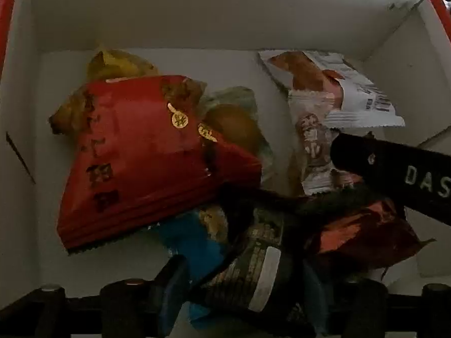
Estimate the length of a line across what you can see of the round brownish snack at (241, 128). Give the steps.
Physical span ≈ 3.7 cm
Edges: (213, 107), (261, 144)
Span in the image = √((261 - 213)² + (144 - 107)²) = 61 px
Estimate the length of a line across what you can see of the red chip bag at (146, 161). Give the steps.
Physical span ≈ 7.0 cm
Edges: (117, 80), (166, 217)
Span in the image = √((166 - 117)² + (217 - 80)²) = 145 px
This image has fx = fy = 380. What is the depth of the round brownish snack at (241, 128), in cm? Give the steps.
Depth = focal length × physical span / span in the image = 380 × 3.7 / 61 = 23.0 cm
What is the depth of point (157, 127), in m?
0.168
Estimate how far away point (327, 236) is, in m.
0.185
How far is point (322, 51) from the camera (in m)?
0.294
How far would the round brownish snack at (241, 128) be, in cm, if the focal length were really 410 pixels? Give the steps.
Depth = focal length × physical span / span in the image = 410 × 3.7 / 61 = 24.9 cm
